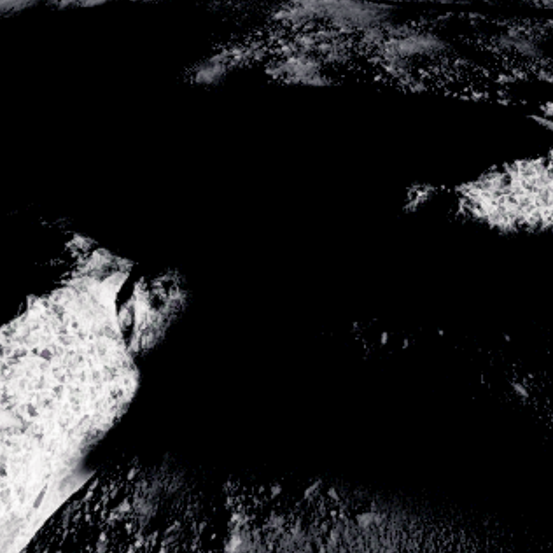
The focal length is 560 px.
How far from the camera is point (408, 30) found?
671cm

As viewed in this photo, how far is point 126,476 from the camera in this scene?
1683 mm

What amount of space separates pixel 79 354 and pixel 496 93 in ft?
16.4

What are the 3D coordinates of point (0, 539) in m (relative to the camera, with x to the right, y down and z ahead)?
(-0.51, 0.47, 1.08)

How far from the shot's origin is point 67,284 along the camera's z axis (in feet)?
4.55

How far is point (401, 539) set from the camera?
5.34 feet

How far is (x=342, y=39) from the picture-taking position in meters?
6.03

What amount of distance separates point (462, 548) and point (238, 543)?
0.58 metres

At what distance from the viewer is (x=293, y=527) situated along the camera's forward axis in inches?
63.7

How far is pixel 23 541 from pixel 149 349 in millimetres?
493

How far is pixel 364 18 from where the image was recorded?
6.97m

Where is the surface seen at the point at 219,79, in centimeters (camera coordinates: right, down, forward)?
(-50, -171, 456)

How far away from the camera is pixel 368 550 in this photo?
5.22 ft

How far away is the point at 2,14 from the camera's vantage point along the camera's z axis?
23.0 ft

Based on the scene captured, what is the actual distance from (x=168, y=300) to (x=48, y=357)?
0.43m

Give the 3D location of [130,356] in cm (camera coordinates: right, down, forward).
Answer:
(-38, 19, 147)
